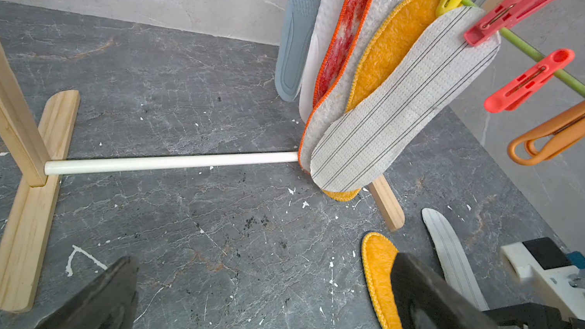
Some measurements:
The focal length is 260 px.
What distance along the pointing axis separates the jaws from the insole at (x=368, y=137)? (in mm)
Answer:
173 mm
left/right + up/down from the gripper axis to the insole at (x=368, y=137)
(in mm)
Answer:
Right: 106 mm and down: 40 mm
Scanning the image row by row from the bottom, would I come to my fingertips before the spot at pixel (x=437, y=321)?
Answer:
No
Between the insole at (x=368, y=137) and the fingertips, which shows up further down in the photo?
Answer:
The fingertips
